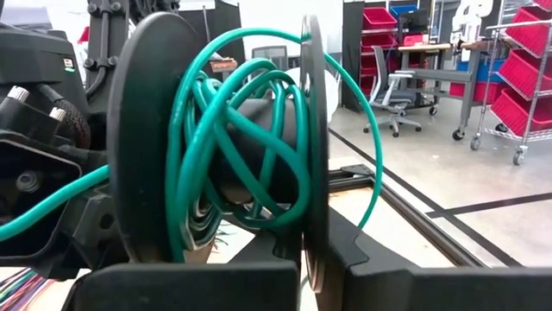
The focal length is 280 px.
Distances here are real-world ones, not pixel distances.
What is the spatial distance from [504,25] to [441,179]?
137.0cm

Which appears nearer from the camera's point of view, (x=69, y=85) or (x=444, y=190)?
(x=69, y=85)

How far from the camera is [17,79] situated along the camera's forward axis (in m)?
0.151

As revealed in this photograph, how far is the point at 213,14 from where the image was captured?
404.1 cm

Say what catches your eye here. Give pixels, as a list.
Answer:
- thin teal-green cord (226, 148)
- black round plastic spool (159, 137)

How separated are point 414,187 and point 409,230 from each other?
188.4 centimetres

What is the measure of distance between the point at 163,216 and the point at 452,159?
2.991 metres

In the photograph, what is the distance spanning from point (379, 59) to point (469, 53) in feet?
3.001

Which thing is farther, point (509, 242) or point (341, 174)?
point (509, 242)

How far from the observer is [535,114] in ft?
7.632

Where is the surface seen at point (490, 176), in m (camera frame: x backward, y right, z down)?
(-2.218, 1.711, 0.158)

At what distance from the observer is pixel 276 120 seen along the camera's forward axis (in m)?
0.085

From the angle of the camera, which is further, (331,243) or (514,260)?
(514,260)

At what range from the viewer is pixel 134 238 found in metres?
0.074

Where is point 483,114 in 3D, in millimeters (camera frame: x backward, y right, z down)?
(-2744, 2048, -422)

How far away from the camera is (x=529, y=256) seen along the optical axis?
141.5cm

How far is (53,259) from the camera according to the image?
0.134m

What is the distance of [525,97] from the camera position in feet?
7.516
